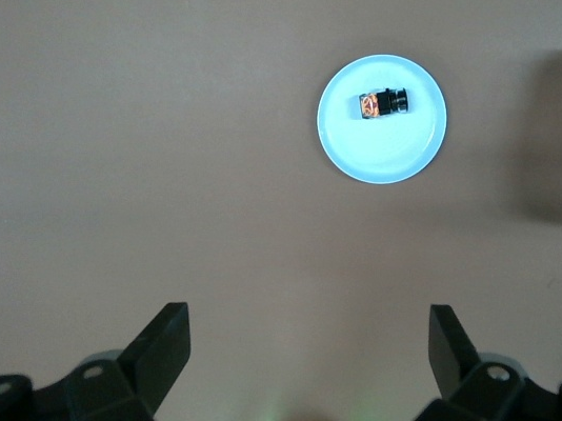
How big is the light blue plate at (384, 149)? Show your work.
Real size ≈ 18.6 cm
Opposite edges: (336, 164), (428, 73)
Size in the image = √((428 − 336)² + (164 − 73)²) = 129 px
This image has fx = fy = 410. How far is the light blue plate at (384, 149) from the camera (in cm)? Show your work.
Depth = focal length × real size / size in the image = 410 × 18.6 / 129 = 59.1 cm
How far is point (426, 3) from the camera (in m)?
0.578
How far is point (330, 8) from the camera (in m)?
0.584
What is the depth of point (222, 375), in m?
0.691
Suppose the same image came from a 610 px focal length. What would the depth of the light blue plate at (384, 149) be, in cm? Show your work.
Depth = focal length × real size / size in the image = 610 × 18.6 / 129 = 88.0 cm
